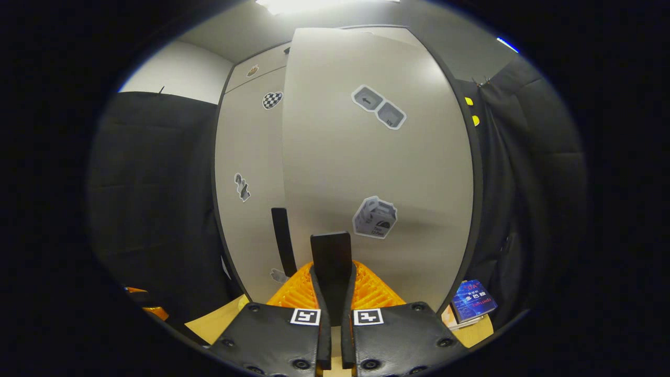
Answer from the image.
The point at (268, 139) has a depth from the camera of 271 millimeters.
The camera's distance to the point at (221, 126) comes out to 306 millimeters.
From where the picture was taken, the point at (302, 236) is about 158 millimeters away.
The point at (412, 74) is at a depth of 153 millimeters.
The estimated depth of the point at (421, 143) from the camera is 165 millimeters.
